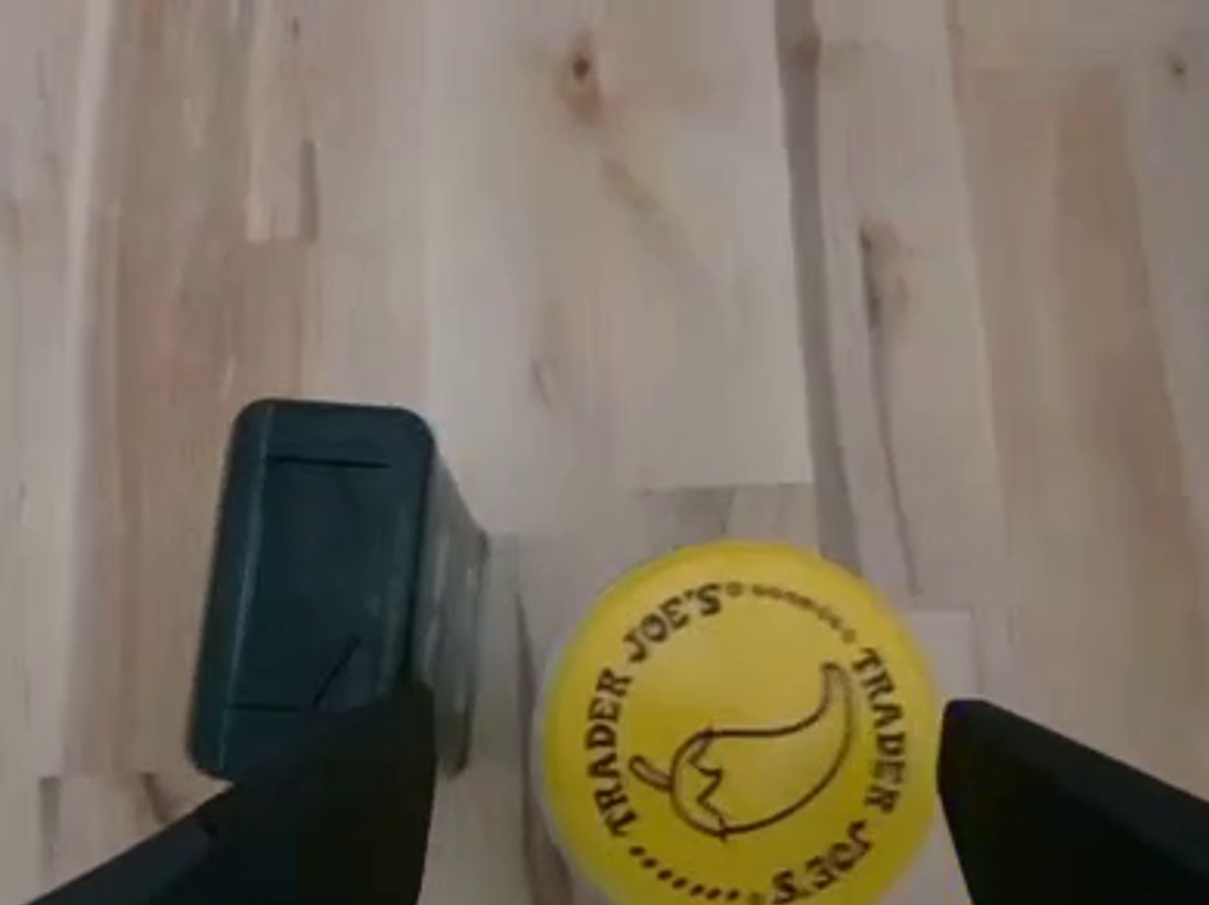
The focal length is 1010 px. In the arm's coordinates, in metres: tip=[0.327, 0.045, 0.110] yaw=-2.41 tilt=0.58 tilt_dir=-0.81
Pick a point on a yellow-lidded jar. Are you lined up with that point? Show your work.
Yellow-lidded jar: pixel (742, 739)
Spot straight below the gripper: (692, 739)
Offset right in the picture: about 0.006 m
Offset up in the picture: about 0.000 m
Picture right, in the arm's axes = (cos(yaw), sin(yaw)) = (cos(-2.41), sin(-2.41)) = (-0.744, -0.668)
Picture up, in the arm's axes = (-sin(yaw), cos(yaw)) = (0.668, -0.744)
Move = offset right * picture right + offset up * picture up = 0.006 * (-0.744, -0.668) + 0.000 * (0.668, -0.744) = (-0.004, -0.004) m
Goal = tip + move = (0.327, 0.045) + (-0.004, -0.004) = (0.323, 0.041) m
Distance to move = sqrt((-0.004)^2 + (-0.004)^2) = 0.006 m
Lined up (within 0.02 m)? 0.006 < 0.02, so yes
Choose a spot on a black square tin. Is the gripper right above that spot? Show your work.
Black square tin: pixel (323, 574)
Spot straight below the gripper: (692, 739)
Offset right in the picture: about -0.052 m
Offset up in the picture: about 0.025 m
Picture right, in the arm's axes = (cos(yaw), sin(yaw)) = (cos(-2.41), sin(-2.41)) = (-0.744, -0.668)
Picture up, in the arm's axes = (-sin(yaw), cos(yaw)) = (0.668, -0.744)
Move = offset right * picture right + offset up * picture up = -0.052 * (-0.744, -0.668) + 0.025 * (0.668, -0.744) = (0.055, 0.016) m
Goal = tip + move = (0.327, 0.045) + (0.055, 0.016) = (0.382, 0.061) m
Distance to move = sqrt(0.055^2 + 0.016^2) = 0.057 m
Lined up (within 0.02 m)? 0.057 >= 0.02, so no
